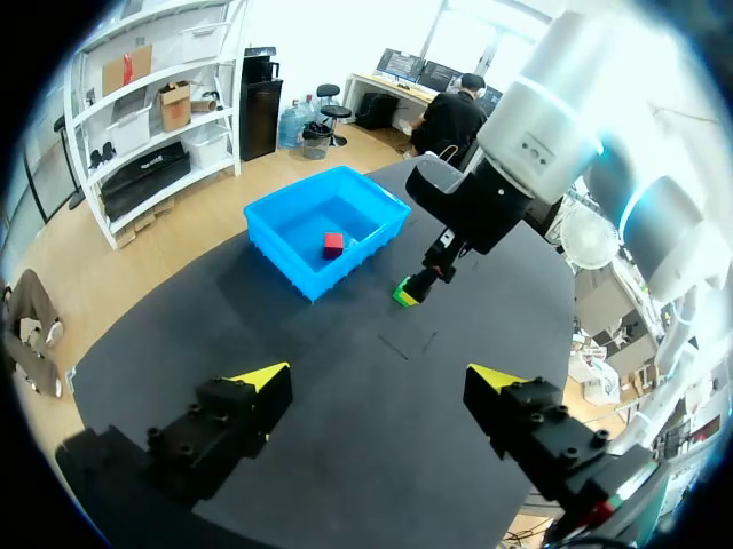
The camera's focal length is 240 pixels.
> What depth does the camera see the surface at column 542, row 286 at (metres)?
0.525 metres
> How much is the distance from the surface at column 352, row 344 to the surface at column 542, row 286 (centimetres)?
51.5 centimetres
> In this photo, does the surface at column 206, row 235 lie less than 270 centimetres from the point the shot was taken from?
yes
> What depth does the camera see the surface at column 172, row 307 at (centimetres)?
25.3 centimetres
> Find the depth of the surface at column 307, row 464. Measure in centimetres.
20.4 centimetres
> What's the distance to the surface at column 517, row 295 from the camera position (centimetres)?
47.0 centimetres
